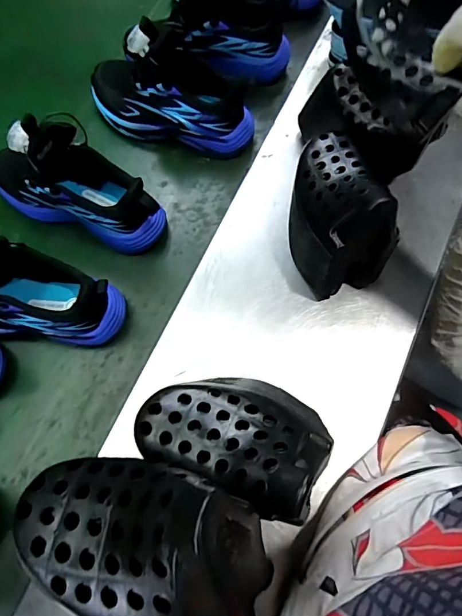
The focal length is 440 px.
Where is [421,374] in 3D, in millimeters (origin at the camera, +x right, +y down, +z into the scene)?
(342, 120, 781)

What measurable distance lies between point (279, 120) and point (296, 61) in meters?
0.110

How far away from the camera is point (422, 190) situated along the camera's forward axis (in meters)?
0.490

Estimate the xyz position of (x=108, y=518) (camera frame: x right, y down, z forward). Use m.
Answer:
(-0.061, 0.105, 0.217)

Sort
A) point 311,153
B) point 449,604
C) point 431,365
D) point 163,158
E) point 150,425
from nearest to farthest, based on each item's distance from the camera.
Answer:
point 449,604
point 150,425
point 311,153
point 163,158
point 431,365

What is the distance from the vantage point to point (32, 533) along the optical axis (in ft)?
0.741

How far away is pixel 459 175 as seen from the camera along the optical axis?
0.505m

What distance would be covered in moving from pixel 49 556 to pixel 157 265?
33.0 centimetres

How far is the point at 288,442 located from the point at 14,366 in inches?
13.01

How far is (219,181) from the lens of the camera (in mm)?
531

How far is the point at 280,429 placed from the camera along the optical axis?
28.3 centimetres

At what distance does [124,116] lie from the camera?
52.5 centimetres

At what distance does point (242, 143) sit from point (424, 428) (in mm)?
371

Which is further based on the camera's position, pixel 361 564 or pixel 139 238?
pixel 139 238

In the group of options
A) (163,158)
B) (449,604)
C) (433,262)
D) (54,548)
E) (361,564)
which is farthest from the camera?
(163,158)

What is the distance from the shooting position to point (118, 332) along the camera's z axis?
47.0 cm

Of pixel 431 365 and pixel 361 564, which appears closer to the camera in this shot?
pixel 361 564

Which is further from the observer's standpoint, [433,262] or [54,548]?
[433,262]

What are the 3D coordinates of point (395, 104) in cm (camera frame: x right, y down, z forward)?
(12.7, -15.7, 33.6)

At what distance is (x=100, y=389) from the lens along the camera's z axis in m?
0.456

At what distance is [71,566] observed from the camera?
0.215 metres

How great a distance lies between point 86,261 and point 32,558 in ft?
1.100

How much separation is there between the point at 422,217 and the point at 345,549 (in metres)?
0.343
